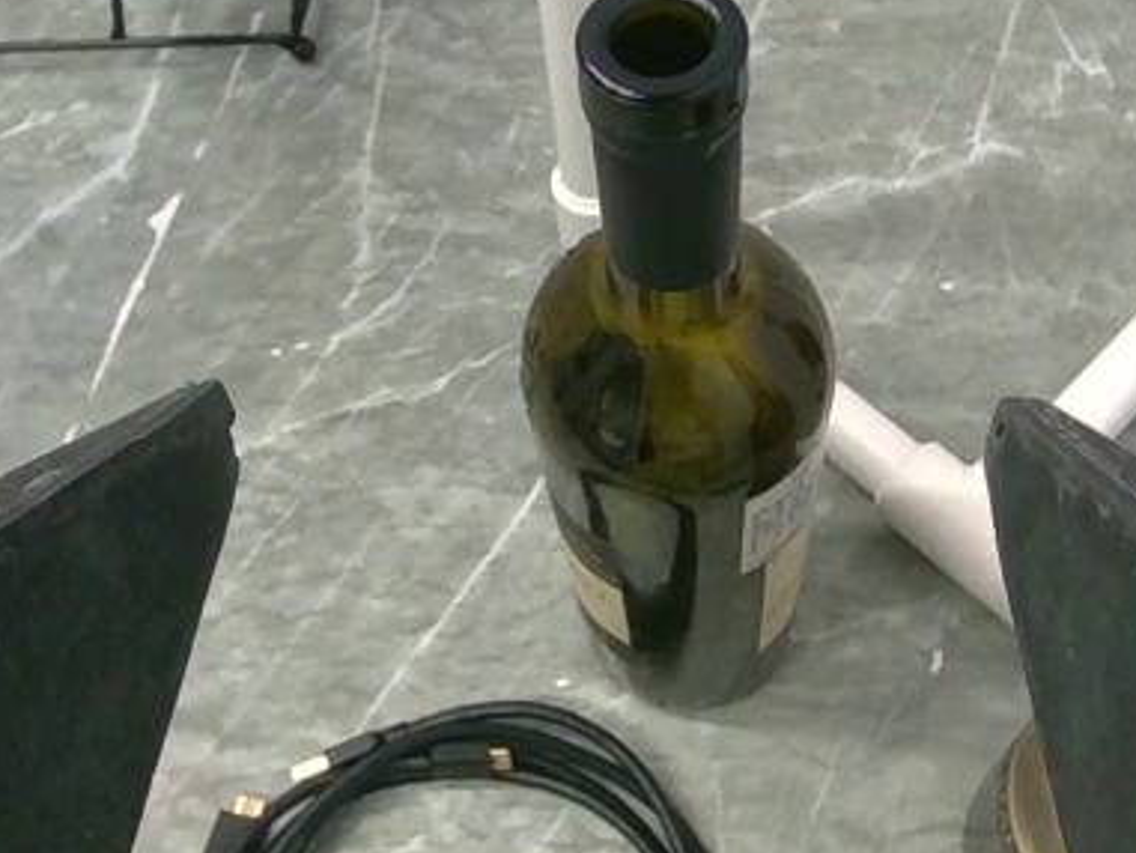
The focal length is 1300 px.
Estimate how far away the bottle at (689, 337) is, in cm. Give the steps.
Physical span ~ 7.0 cm
Edge pixels: (523, 380), (821, 305)
Apparent span = sqrt((821 - 523)**2 + (380 - 305)**2) = 307 px
Depth = focal length * physical span / apparent span = 1300 * 7.0 / 307 = 29.6 cm
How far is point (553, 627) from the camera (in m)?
0.456
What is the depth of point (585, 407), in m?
0.283
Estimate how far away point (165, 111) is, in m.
0.594
